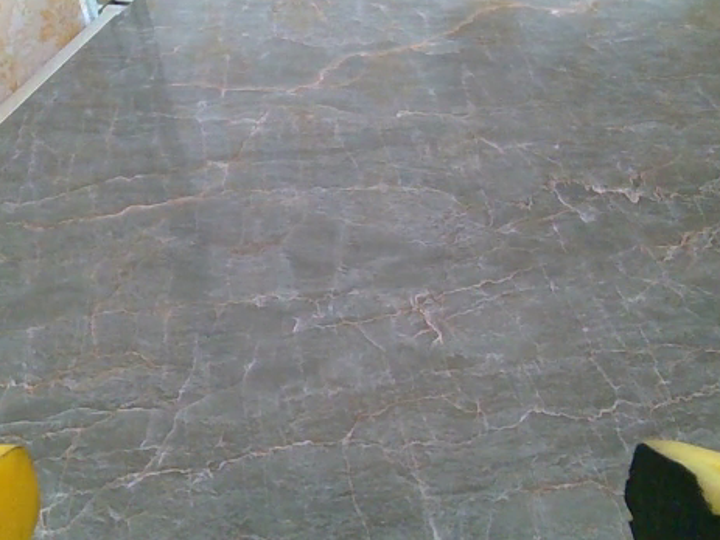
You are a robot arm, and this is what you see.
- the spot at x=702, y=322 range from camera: 22 cm.
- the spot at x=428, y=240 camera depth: 24 cm.
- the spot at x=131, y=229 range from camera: 24 cm.
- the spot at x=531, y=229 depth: 24 cm.
